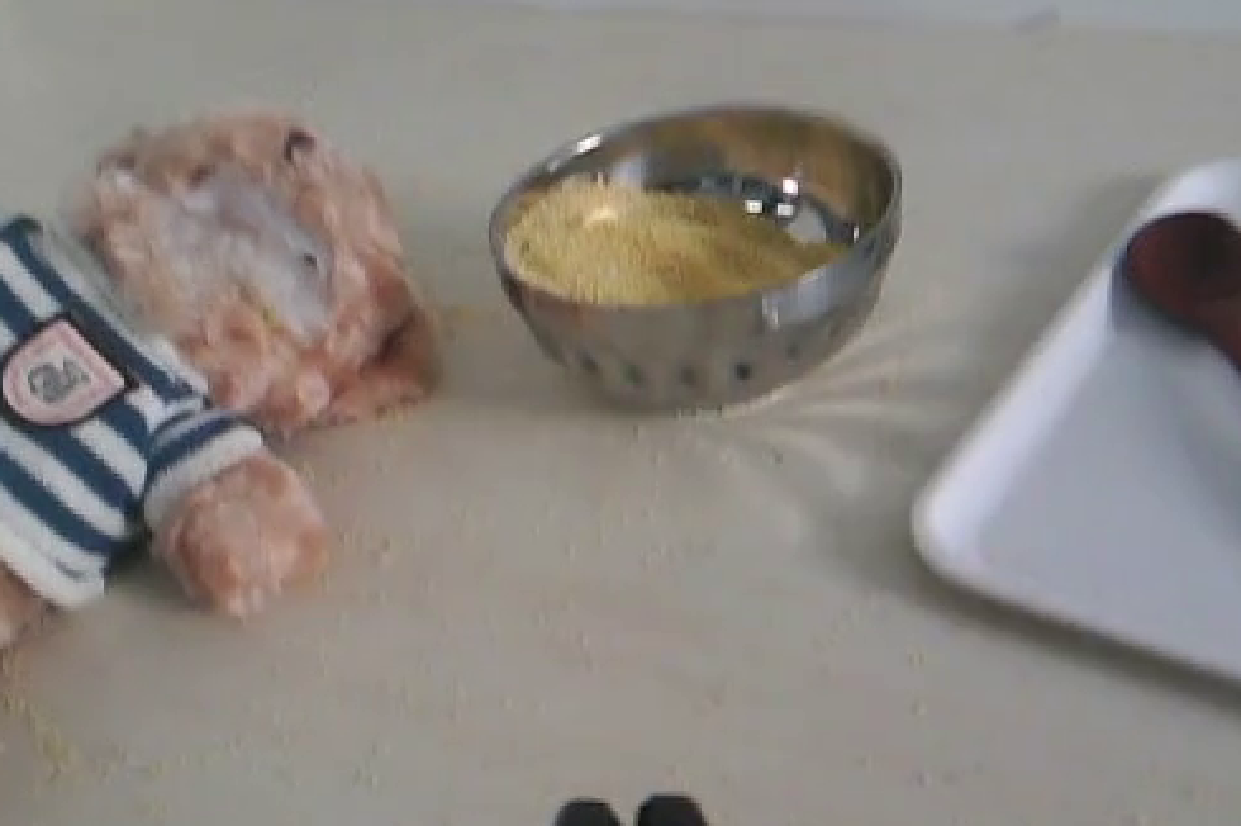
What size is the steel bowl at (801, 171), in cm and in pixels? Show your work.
Actual size ≈ 12.6 cm
Opposite edges: (506, 291), (898, 226)
Size in pixels = √((898 - 506)² + (291 - 226)²) = 397 px
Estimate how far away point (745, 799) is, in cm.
31.6
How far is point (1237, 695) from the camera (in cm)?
31.5
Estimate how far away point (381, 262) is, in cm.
42.6
